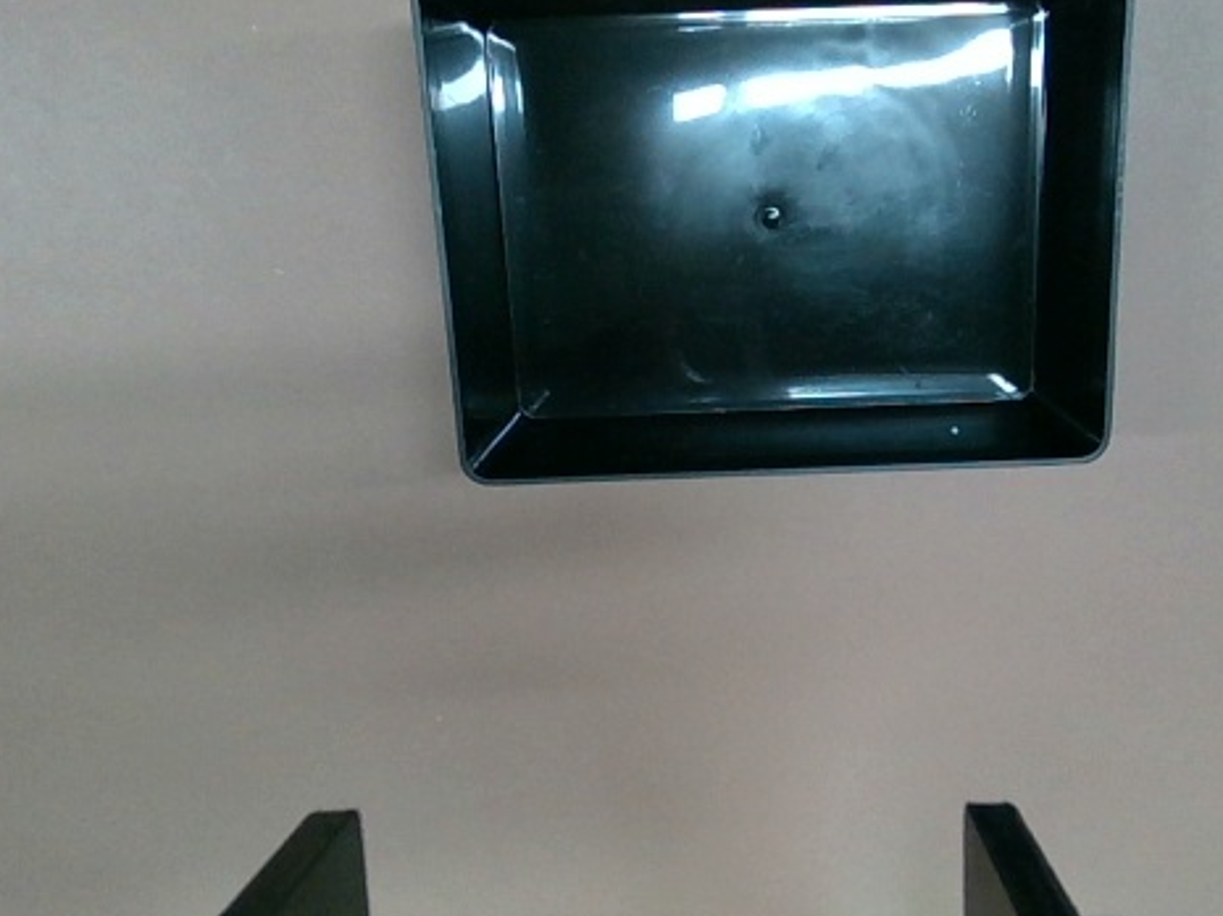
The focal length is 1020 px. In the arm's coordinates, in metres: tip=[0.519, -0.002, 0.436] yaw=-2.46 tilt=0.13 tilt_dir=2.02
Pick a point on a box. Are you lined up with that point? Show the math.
Box: at (1082, 217)
Going straight down, the gripper lands at: (729, 371)
Error right in the picture ≈ 0.181 m
Error up in the picture ≈ 0.087 m
Picture right, in the arm's axes = (cos(yaw), sin(yaw)) = (cos(-2.46), sin(-2.46)) = (-0.777, -0.630)
Picture up, in the arm's axes = (-sin(yaw), cos(yaw)) = (0.630, -0.777)
Move = error right * picture right + error up * picture up = 0.181 * (-0.777, -0.630) + 0.087 * (0.630, -0.777) = (-0.086, -0.182) m
Target = tip + move = (0.519, -0.002) + (-0.086, -0.182) = (0.433, -0.184) m
Distance to move = sqrt((-0.086)^2 + (-0.182)^2) = 0.201 m
Lined up (within 0.02 m)? 0.201 >= 0.02, so no
